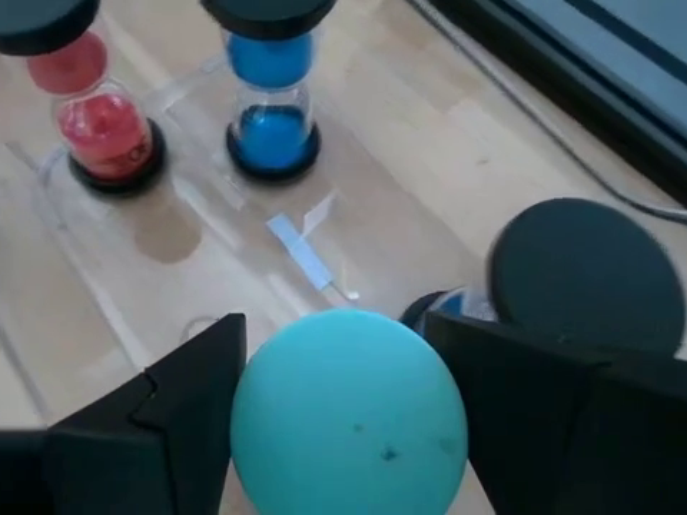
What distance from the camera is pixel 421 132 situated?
0.25 m

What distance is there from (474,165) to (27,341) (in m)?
0.23

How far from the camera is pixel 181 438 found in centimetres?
6.3

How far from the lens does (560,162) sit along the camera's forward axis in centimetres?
25.2

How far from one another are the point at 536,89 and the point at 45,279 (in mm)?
270

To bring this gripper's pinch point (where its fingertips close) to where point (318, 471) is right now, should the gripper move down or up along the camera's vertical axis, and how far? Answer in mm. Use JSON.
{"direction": "down", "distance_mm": 17}

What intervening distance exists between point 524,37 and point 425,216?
116 mm

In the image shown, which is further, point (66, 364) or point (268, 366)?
point (66, 364)

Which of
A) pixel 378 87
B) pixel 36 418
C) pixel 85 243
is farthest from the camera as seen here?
pixel 378 87

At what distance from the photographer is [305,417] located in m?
0.08

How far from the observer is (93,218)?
20.9 cm

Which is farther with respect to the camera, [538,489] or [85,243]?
[85,243]

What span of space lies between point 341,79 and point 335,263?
105mm

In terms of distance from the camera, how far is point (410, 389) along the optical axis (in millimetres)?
83

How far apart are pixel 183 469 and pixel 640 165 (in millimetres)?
270

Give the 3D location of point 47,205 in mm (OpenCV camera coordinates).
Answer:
(-141, -25, 208)

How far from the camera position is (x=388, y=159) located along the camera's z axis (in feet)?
0.79

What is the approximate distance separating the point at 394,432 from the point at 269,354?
26mm

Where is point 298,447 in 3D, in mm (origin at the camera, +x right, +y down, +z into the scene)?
(-8, 32, 78)

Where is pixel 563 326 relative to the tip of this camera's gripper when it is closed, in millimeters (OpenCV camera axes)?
(50, -2, 0)

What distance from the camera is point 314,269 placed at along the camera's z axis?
0.21 metres

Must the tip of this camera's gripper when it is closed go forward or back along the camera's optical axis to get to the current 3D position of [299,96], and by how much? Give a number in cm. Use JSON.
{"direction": "forward", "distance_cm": 8.0}

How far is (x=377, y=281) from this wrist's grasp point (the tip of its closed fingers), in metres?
0.11

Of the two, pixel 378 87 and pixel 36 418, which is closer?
pixel 36 418

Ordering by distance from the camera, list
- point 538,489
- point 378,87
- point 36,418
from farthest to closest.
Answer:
point 378,87, point 36,418, point 538,489

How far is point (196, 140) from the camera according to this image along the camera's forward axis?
0.23 metres

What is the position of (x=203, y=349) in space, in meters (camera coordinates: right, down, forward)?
(-0.025, 0.017, 0.082)
